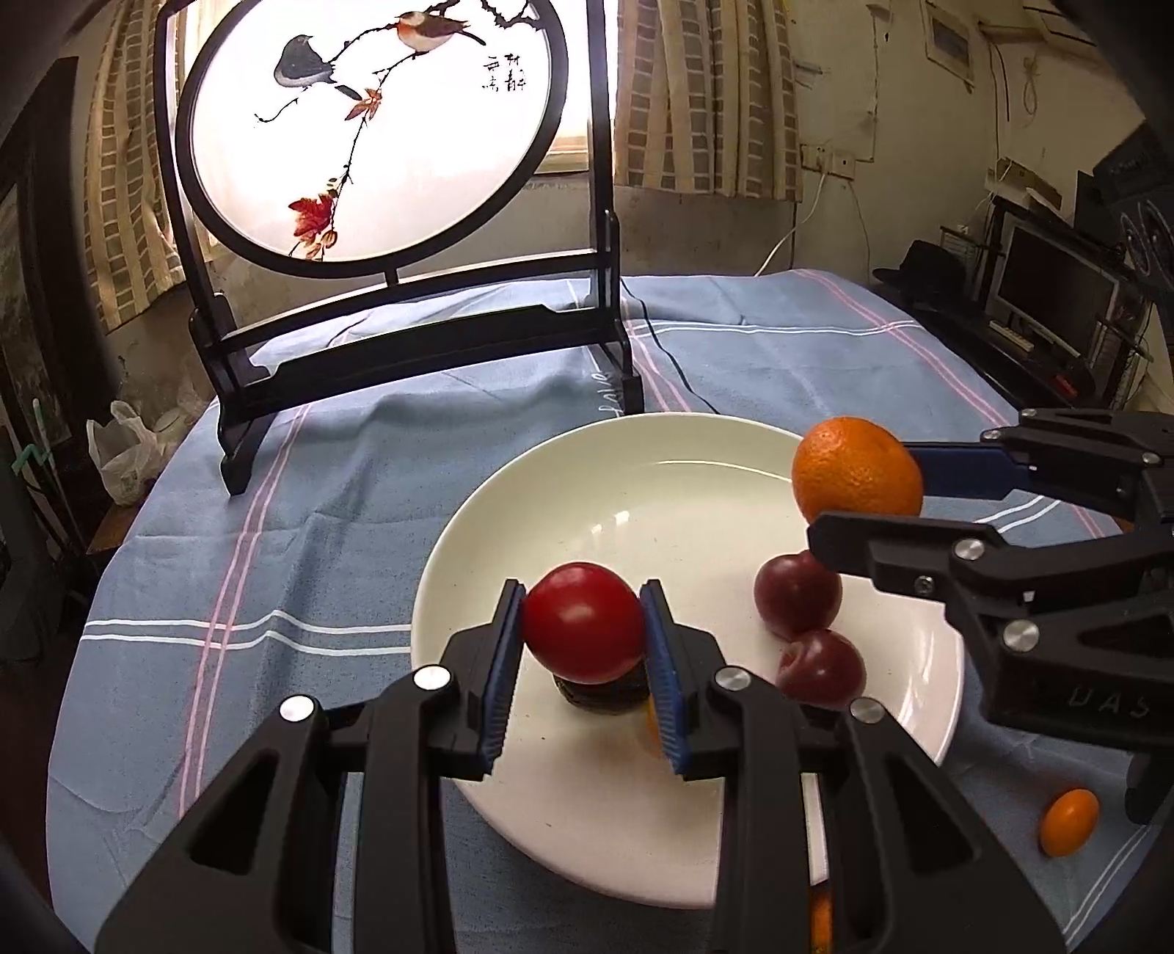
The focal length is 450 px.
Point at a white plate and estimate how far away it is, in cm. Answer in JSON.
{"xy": [687, 501], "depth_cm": 25.3}
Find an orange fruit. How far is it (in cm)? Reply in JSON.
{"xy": [850, 465], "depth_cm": 10.6}
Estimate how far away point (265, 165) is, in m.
0.200
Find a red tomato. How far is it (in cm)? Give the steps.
Position in the image: (580, 617)
Edges: (540, 663), (628, 588)
Apparent span = sqrt((628 - 540)^2 + (663 - 588)^2) = 116 px
True span: about 2.8 cm
Distance from the camera = focal length * true span / apparent span = 450 * 2.8 / 116 = 10.9 cm
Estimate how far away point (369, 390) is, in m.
0.378
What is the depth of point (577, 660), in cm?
10.1
